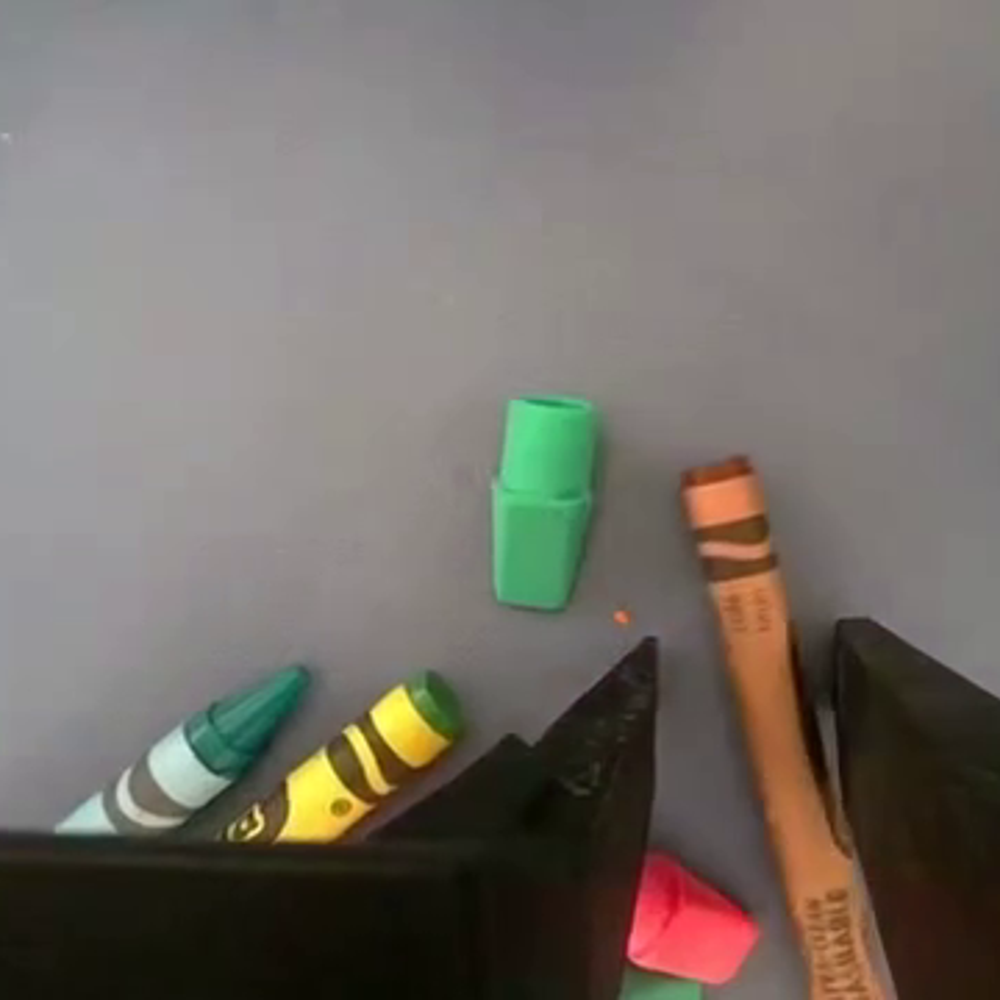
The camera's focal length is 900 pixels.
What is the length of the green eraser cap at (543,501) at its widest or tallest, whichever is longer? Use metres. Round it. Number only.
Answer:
0.02
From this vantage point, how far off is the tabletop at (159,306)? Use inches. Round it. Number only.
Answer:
4
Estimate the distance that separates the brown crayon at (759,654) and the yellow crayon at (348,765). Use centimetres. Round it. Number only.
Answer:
5
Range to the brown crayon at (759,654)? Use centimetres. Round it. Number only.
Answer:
10
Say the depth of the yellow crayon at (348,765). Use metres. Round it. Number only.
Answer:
0.09
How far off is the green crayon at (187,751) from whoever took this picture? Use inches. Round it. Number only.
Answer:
4
